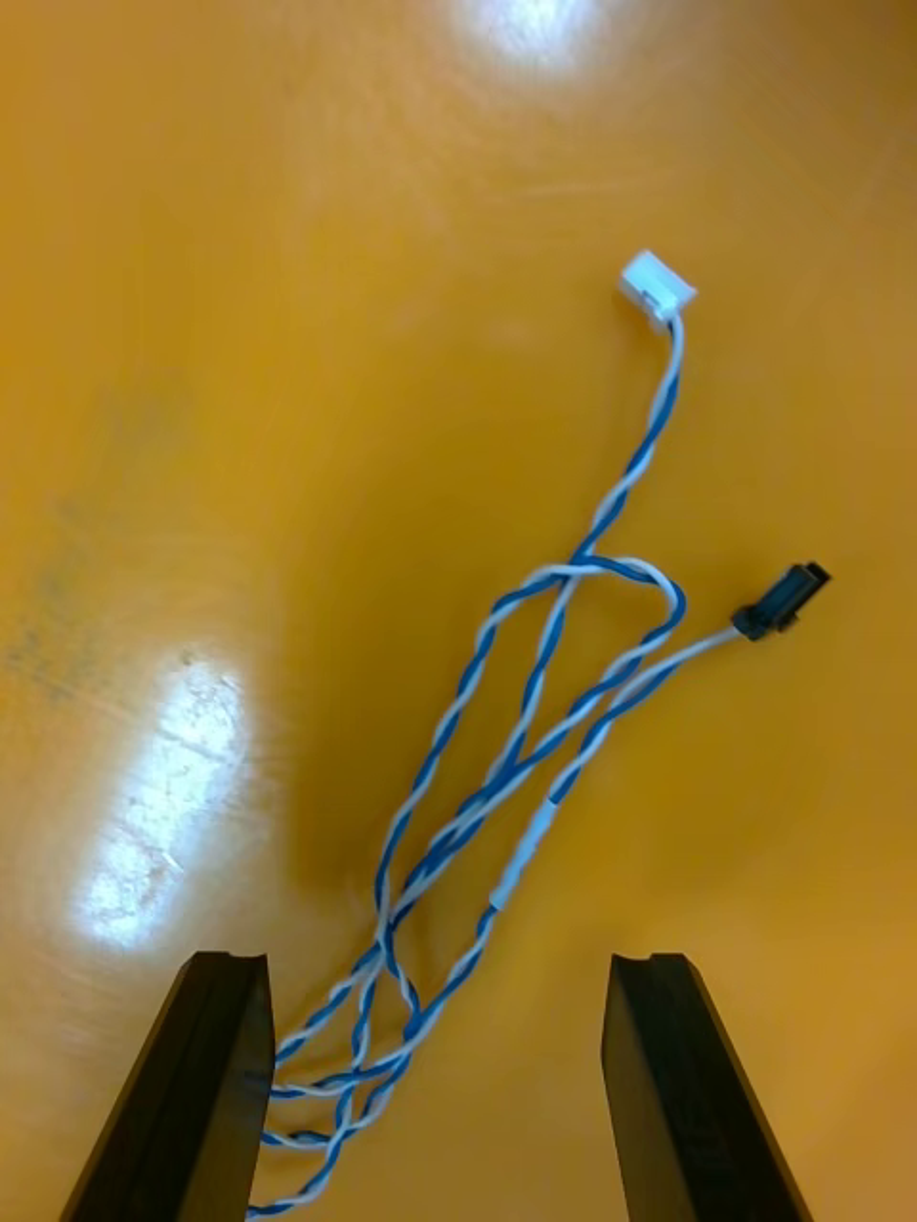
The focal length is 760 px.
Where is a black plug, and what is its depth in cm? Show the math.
Location: (784, 596)
Edges: (744, 634), (824, 569)
Span in the image = sqrt((824 - 744)^2 + (634 - 569)^2) = 103 px
True span ≈ 1.4 cm
Depth = focal length * true span / span in the image = 760 * 1.4 / 103 = 10.3 cm
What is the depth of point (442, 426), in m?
0.100
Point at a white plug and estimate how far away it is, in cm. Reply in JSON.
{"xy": [656, 287], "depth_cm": 9.1}
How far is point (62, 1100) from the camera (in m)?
0.133
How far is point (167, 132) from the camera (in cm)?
9.1
